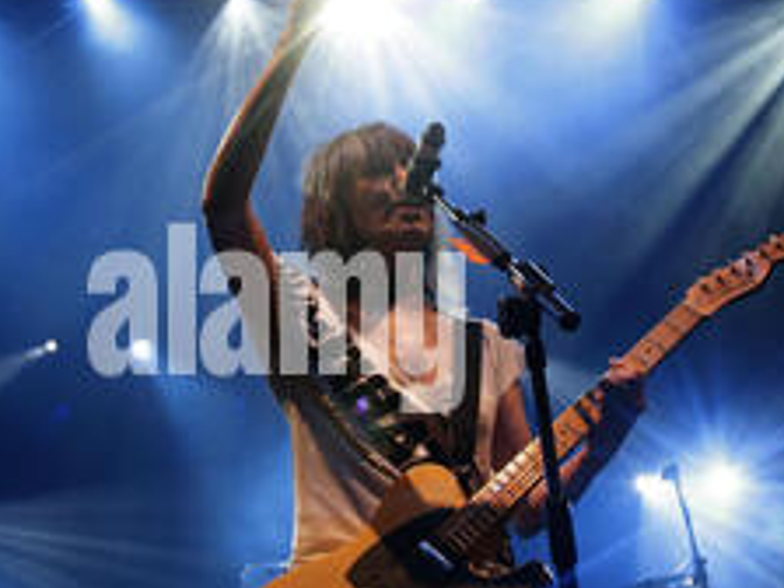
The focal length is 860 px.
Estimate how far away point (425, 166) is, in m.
2.15
